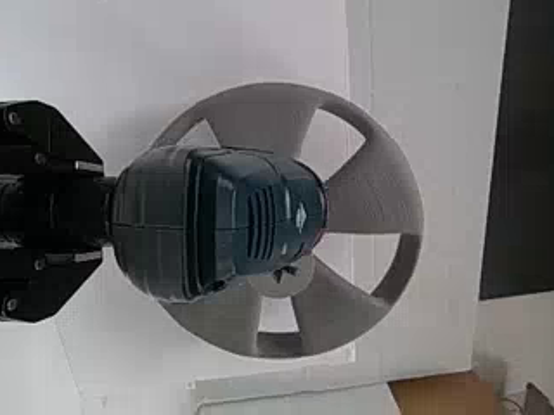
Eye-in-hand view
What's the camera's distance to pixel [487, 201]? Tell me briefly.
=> The camera sees pixel [487, 201] at a depth of 1.14 m.
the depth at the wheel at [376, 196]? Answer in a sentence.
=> As far as I can tell, the wheel at [376, 196] is 0.34 m from the camera.
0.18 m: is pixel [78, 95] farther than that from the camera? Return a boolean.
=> True
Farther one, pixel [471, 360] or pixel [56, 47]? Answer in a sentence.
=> As for pixel [471, 360] and pixel [56, 47], the farther away is pixel [471, 360].
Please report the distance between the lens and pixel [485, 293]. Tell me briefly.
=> Pixel [485, 293] has a depth from the camera of 1.31 m.
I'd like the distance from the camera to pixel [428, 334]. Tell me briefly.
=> In camera coordinates, pixel [428, 334] has a depth of 1.26 m.
